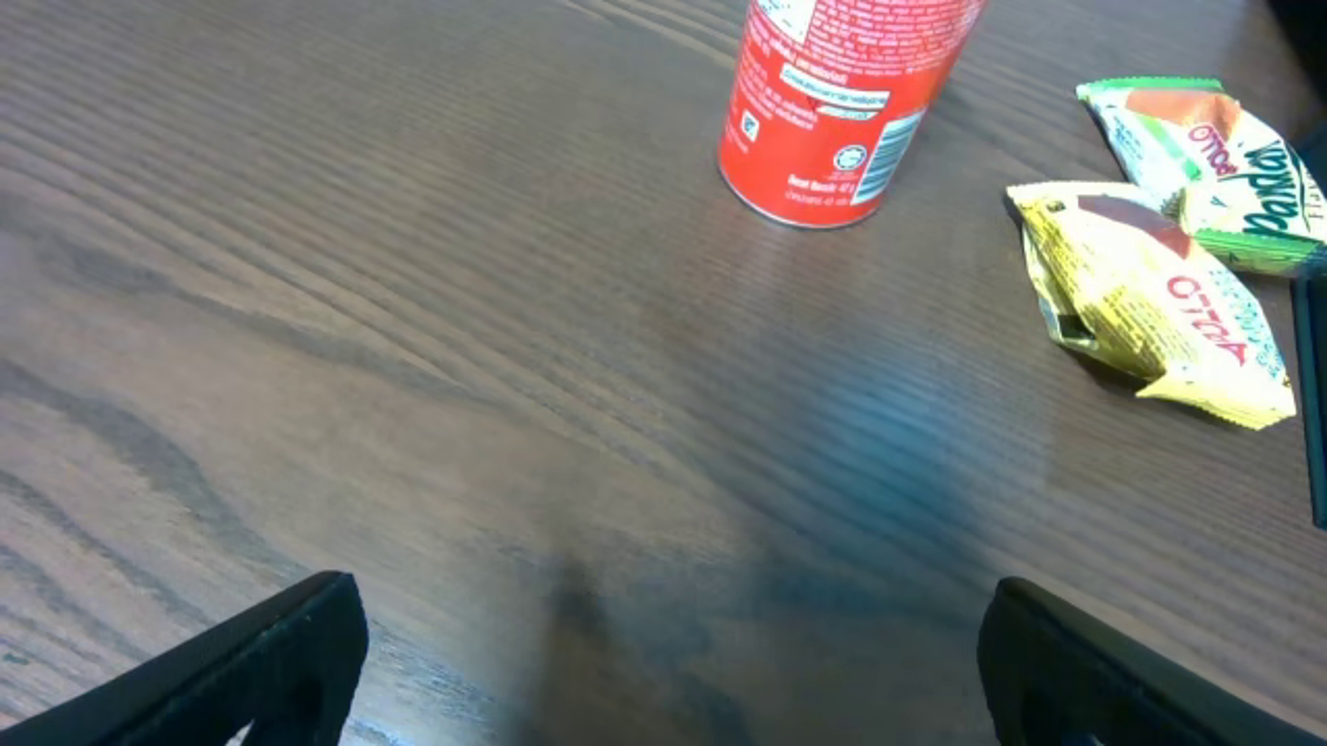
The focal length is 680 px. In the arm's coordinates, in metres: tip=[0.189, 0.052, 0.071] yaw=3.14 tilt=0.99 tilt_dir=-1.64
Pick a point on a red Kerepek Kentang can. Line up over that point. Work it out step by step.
Red Kerepek Kentang can: at (844, 61)
Spot straight below the gripper: (628, 676)
Offset right in the picture ≈ 0.052 m
Offset up in the picture ≈ 0.152 m
Picture right, in the arm's axes = (cos(yaw), sin(yaw)) = (cos(3.14), sin(3.14)) = (-1.000, 0.002)
Picture up, in the arm's axes = (-sin(yaw), cos(yaw)) = (-0.002, -1.000)
Move = offset right × picture right + offset up × picture up = 0.052 × (-1.000, 0.002) + 0.152 × (-0.002, -1.000) = (-0.052, -0.152) m
Target = tip + move = (0.189, 0.052) + (-0.052, -0.152) = (0.137, -0.100) m
Length of the move = √((-0.052)² + (-0.152)²) = 0.161 m
Already lined up (within 0.02 m)? 0.161 ≥ 0.02, so no
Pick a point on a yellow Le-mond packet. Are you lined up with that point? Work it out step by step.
Yellow Le-mond packet: at (1145, 303)
Spot straight below the gripper: (628, 676)
Offset right in the picture ≈ 0.156 m
Offset up in the picture ≈ 0.106 m
Picture right, in the arm's axes = (cos(yaw), sin(yaw)) = (cos(3.14), sin(3.14)) = (-1.000, 0.002)
Picture up, in the arm's axes = (-sin(yaw), cos(yaw)) = (-0.002, -1.000)
Move = offset right × picture right + offset up × picture up = 0.156 × (-1.000, 0.002) + 0.106 × (-0.002, -1.000) = (-0.156, -0.106) m
Target = tip + move = (0.189, 0.052) + (-0.156, -0.106) = (0.033, -0.054) m
Length of the move = √((-0.156)² + (-0.106)²) = 0.189 m
Lined up (within 0.02 m)? 0.189 ≥ 0.02, so no
